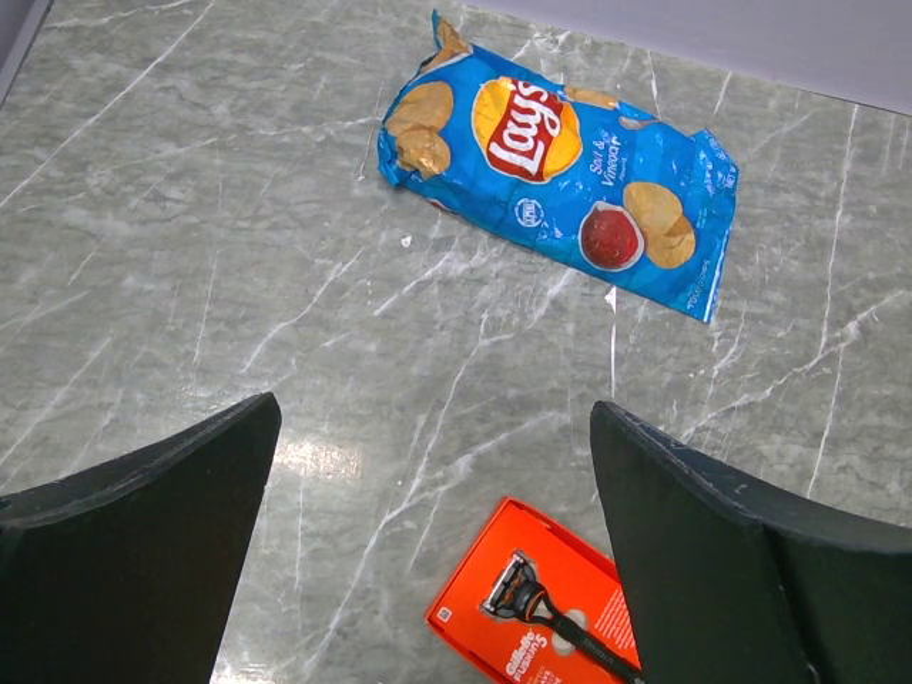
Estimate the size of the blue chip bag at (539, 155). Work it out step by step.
Physical size ≈ 30.0 cm
Edges: (399, 94), (727, 238)
Size in the image = √((727 − 399)² + (238 − 94)²) = 358 px
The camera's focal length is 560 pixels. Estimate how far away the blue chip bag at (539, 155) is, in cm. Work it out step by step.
Distance from the camera = focal length × physical size / size in the image = 560 × 30.0 / 358 = 46.9 cm
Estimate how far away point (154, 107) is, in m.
0.448
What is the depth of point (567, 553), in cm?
38.1
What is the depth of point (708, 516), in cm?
8.1
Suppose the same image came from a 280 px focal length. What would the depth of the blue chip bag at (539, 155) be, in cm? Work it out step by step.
Distance from the camera = focal length × physical size / size in the image = 280 × 30.0 / 358 = 23.5 cm
